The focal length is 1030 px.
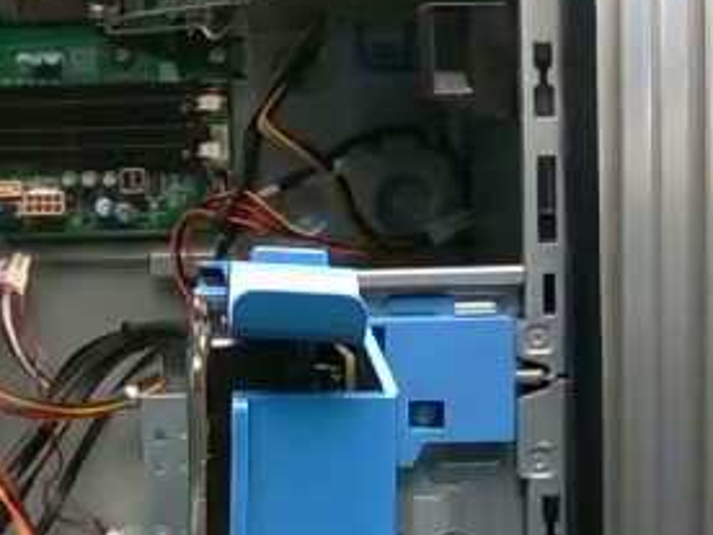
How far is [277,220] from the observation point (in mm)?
426

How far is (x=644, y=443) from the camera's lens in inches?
20.04

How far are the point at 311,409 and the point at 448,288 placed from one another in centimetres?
20.9

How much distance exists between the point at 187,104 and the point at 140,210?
53 mm

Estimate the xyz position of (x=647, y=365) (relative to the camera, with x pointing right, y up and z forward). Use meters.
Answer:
(0.135, -0.046, 0.508)

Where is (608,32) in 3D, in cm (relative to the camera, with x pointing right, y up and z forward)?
(11.6, 11.1, 49.6)

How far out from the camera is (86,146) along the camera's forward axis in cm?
44.7

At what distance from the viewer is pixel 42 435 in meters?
0.411

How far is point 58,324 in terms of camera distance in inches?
18.36

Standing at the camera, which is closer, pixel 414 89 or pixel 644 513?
pixel 414 89

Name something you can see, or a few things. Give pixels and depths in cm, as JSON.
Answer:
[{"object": "disk", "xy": [303, 484], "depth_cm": 11.8}]

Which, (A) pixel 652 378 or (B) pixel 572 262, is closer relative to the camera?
(B) pixel 572 262

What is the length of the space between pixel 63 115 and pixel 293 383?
353 millimetres

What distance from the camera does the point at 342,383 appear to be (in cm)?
12.8

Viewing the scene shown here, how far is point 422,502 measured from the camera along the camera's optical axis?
0.325 metres

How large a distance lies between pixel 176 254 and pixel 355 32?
0.132m

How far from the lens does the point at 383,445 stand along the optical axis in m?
0.120

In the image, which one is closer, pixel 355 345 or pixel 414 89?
pixel 355 345
